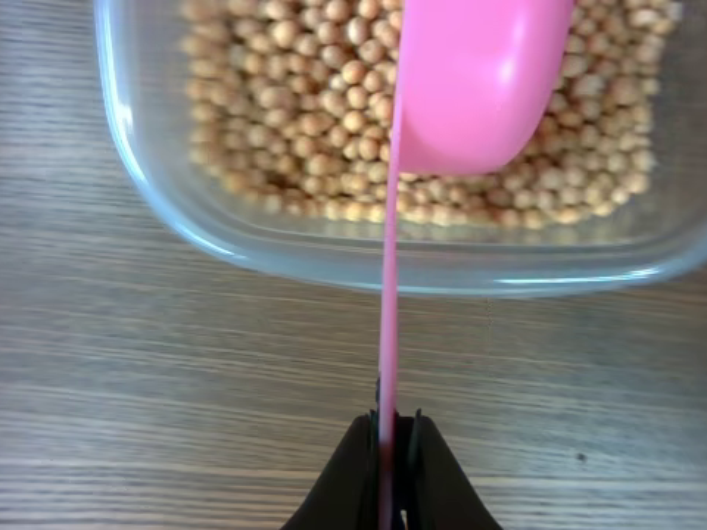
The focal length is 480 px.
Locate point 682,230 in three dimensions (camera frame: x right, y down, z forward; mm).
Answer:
(83, -9, 113)

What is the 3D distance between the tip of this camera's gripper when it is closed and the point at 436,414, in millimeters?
110

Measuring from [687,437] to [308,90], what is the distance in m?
0.209

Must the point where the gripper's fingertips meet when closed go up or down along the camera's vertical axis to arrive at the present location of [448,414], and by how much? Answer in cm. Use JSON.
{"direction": "down", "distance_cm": 2.8}

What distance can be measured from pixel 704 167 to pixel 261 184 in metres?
0.123

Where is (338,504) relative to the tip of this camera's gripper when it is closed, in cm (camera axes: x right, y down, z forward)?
(-1.0, -0.4, -3.4)

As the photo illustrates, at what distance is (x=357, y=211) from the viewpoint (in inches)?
5.64

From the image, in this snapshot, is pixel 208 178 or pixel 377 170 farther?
pixel 377 170

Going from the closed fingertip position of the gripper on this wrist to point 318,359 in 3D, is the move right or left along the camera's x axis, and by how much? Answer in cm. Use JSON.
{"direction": "left", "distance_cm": 2.2}

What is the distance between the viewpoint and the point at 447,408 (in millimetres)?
197

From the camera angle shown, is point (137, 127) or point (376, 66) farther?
point (376, 66)

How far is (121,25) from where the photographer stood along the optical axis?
107 millimetres

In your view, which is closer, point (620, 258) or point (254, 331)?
point (620, 258)

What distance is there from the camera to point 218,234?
11.5cm

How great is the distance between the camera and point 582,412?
7.65 inches

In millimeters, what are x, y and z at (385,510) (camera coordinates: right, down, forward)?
(5, 39, 76)

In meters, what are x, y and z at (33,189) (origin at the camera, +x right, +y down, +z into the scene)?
(-0.119, -0.028, 0.188)

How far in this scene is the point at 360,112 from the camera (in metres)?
0.149

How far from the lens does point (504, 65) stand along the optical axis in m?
0.108

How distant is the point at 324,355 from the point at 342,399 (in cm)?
2.1

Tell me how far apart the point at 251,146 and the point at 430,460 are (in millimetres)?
104

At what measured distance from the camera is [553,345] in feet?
0.622

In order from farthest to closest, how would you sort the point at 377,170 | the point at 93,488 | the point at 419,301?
1. the point at 93,488
2. the point at 419,301
3. the point at 377,170

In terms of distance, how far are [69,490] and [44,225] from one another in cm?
11.3

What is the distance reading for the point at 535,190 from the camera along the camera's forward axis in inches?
5.63

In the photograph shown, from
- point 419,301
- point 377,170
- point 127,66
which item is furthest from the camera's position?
point 419,301

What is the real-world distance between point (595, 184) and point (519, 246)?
0.040m
